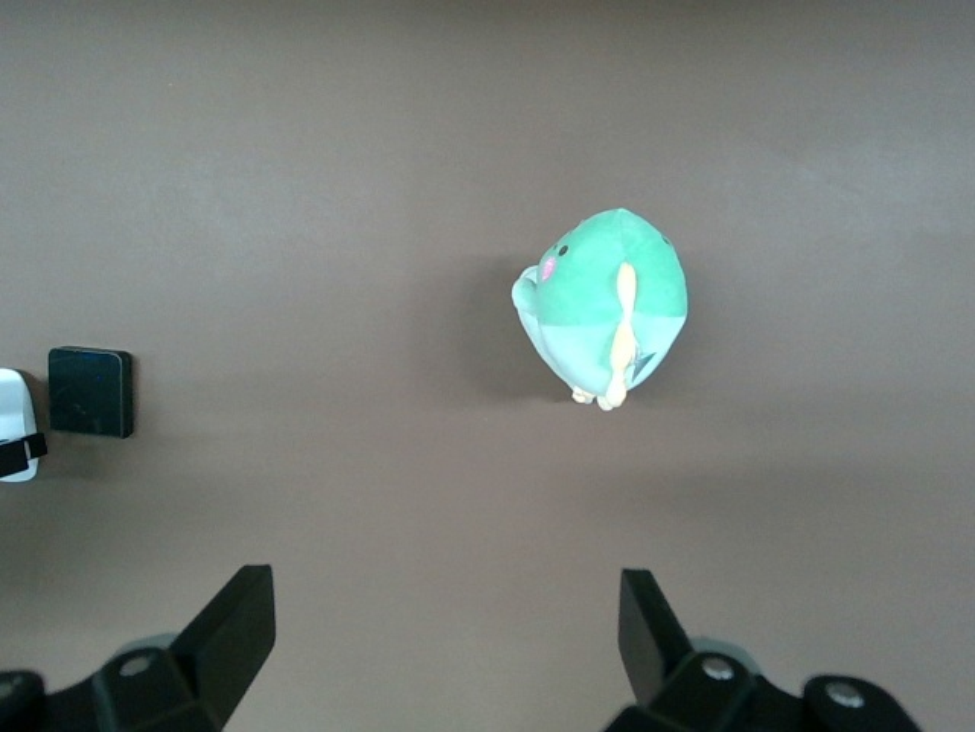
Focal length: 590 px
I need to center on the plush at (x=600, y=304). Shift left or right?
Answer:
right
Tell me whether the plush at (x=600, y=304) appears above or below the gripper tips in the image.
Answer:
above
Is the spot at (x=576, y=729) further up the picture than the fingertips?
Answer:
no
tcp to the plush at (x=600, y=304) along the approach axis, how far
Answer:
roughly 232 mm
